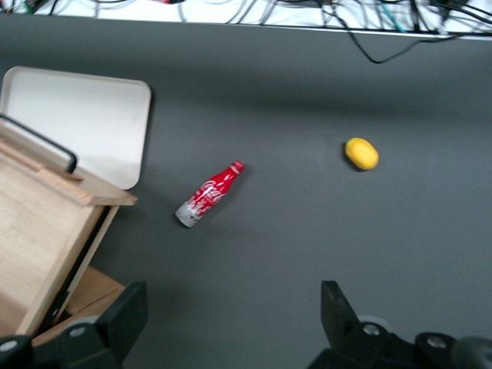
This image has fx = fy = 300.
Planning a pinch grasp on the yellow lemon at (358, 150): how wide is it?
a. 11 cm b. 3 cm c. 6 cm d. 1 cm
c. 6 cm
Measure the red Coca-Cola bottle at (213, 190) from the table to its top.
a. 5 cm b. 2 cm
a. 5 cm
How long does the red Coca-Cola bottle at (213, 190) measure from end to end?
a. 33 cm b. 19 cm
b. 19 cm
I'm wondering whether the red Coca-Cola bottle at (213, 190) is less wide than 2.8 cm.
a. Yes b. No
b. No
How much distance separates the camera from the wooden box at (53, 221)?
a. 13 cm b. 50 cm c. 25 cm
b. 50 cm
